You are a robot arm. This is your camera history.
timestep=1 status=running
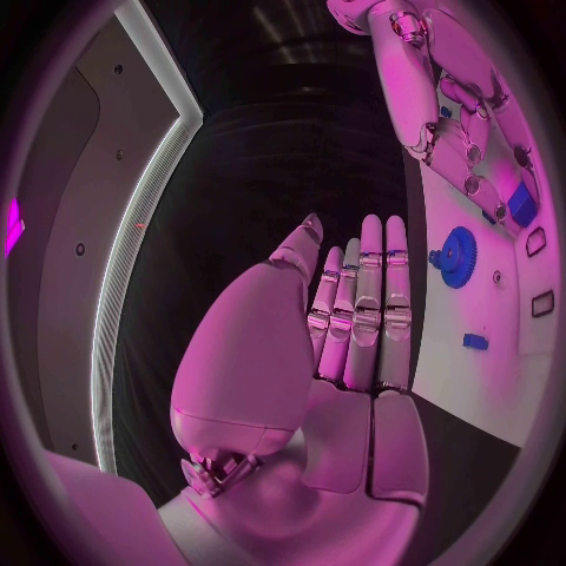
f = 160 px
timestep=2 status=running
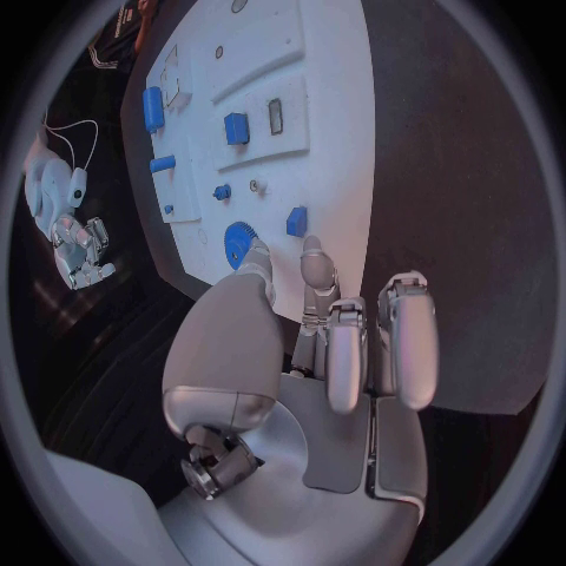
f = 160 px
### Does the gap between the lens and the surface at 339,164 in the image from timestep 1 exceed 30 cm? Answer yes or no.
Yes

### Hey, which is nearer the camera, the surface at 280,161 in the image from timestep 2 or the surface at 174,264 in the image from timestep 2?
surface at 280,161 in the image from timestep 2

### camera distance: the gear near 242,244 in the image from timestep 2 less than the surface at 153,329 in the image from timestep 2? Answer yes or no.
Yes

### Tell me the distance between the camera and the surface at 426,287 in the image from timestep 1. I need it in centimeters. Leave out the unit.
19.3

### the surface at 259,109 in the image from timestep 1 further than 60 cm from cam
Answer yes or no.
Yes

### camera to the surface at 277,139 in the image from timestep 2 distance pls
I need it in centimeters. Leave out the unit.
11.9

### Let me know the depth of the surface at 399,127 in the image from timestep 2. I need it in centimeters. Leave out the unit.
7.8

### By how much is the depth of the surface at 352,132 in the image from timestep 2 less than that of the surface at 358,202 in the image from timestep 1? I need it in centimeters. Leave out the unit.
48.0

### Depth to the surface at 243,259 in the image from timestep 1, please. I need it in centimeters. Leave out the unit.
64.9

